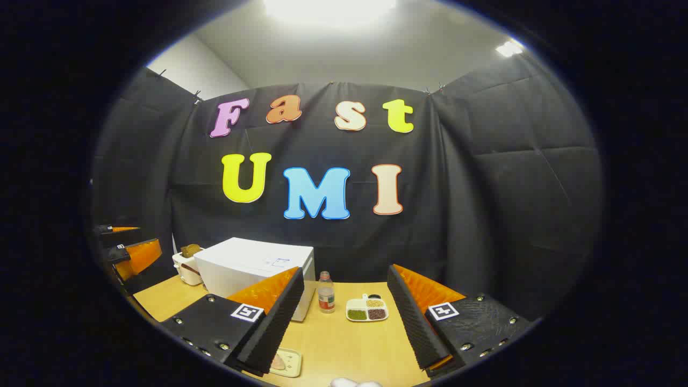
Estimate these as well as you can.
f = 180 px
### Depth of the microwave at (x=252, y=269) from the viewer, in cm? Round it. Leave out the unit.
43

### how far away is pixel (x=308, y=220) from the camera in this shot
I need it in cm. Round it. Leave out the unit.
87

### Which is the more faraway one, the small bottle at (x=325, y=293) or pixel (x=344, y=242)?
pixel (x=344, y=242)

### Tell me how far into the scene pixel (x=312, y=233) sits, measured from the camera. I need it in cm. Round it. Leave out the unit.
87

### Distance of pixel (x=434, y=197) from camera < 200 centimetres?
yes

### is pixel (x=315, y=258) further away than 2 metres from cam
no

